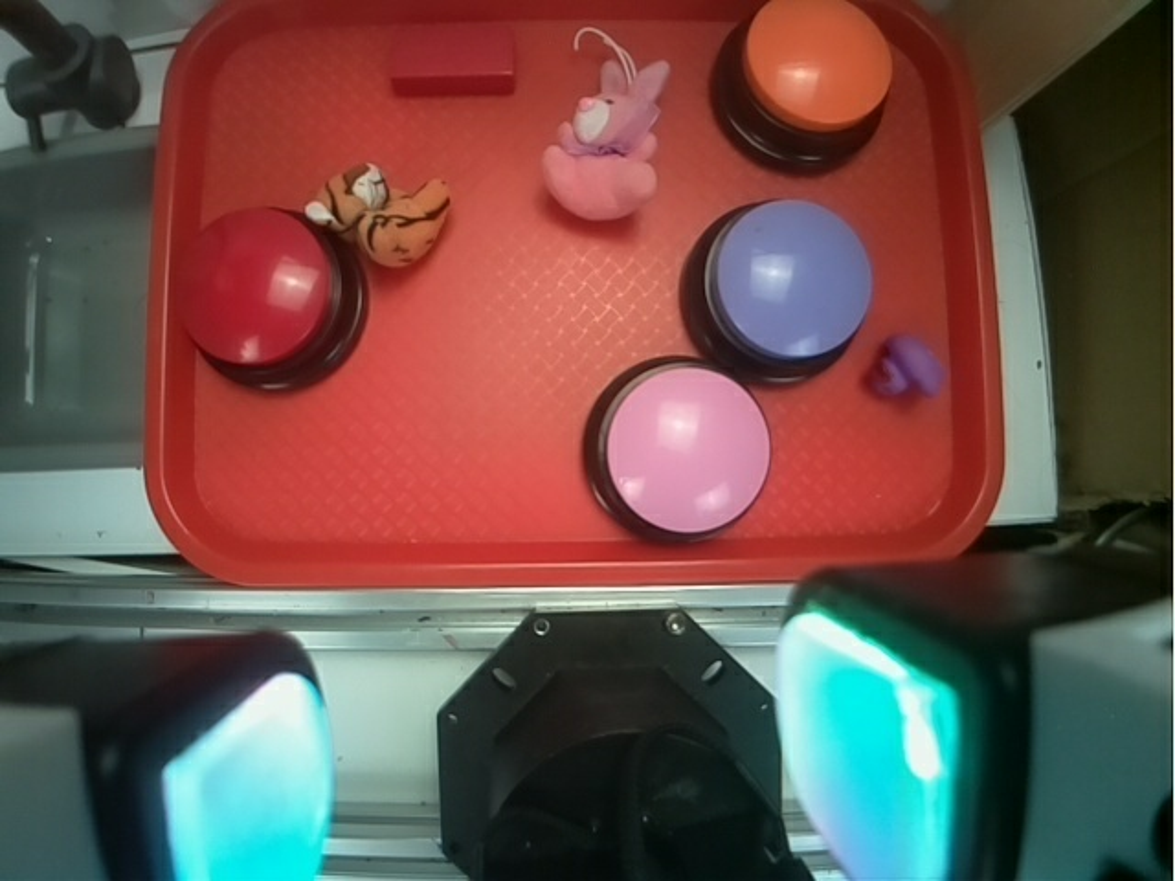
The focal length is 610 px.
Cutting the photo along a vertical line between the pink plush located at column 606, row 149 and the striped tiger plush located at column 384, row 211, which half, right or left, would the pink plush located at column 606, row 149 end up in? Answer in JSON.
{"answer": "right"}

From the camera's perspective, is 'to the right of the large red button located at column 259, row 296' a wrong description of where the orange button located at column 816, row 61 is? Answer in JSON.
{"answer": "no"}

Suppose the orange button located at column 816, row 61 stays put and the pink plush located at column 606, row 149 is blown away from it. Would the pink plush located at column 606, row 149 drift to the right in the photo? Answer in JSON.
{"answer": "no"}

